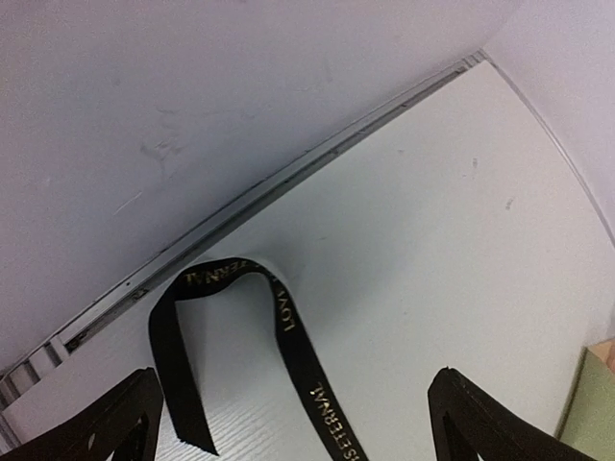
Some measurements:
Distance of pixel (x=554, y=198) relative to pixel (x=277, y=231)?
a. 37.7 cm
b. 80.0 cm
a.
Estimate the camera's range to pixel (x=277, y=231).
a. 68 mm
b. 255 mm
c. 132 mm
b.
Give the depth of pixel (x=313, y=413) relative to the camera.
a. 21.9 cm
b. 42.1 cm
a.
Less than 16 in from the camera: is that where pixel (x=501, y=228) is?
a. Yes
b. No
a.
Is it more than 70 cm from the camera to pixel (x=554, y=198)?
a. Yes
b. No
b.
